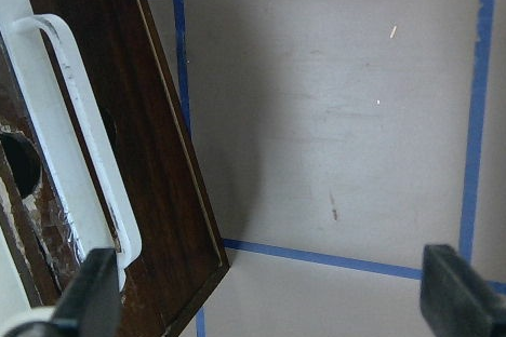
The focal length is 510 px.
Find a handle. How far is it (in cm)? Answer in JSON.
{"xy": [18, 23], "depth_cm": 29.4}
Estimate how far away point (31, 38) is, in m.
0.31
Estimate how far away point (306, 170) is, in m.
0.43
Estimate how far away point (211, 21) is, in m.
0.42
